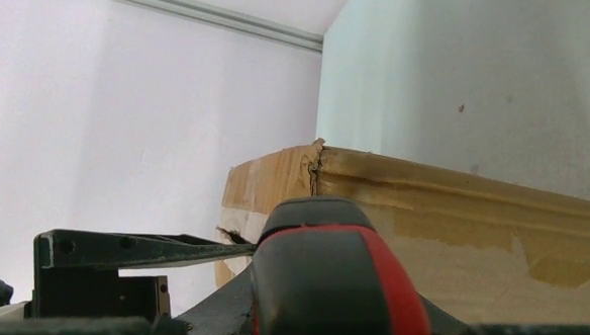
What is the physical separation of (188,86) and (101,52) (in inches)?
6.97

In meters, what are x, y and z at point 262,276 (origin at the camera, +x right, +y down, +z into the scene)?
(-0.005, 0.018, 0.071)

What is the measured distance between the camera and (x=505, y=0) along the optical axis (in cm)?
40.5

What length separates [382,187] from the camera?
0.724 feet

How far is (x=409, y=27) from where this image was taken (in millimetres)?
587

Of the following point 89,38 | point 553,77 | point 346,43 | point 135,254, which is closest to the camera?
point 135,254

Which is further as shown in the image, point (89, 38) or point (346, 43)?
point (89, 38)

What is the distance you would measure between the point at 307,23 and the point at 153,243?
80.6cm

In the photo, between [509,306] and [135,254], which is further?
[135,254]

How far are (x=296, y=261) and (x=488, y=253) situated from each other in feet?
0.645

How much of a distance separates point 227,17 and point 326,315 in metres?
0.997

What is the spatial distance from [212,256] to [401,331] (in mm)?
228

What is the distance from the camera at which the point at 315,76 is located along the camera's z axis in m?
1.039

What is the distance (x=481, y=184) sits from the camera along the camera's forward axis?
0.235 metres

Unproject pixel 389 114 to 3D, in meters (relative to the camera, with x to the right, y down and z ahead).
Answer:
(0.131, -0.072, 0.600)

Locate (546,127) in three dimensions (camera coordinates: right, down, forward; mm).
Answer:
(196, -32, 330)

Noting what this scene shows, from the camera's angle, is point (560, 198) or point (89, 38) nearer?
point (560, 198)

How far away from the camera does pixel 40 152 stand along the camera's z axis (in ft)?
2.698

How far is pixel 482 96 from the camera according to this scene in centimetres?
41.2

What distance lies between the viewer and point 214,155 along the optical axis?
3.022 feet

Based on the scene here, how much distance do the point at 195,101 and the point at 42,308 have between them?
0.731m

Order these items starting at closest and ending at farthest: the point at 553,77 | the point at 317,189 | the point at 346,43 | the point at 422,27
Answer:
the point at 317,189 → the point at 553,77 → the point at 422,27 → the point at 346,43

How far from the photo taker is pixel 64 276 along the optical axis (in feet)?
0.833
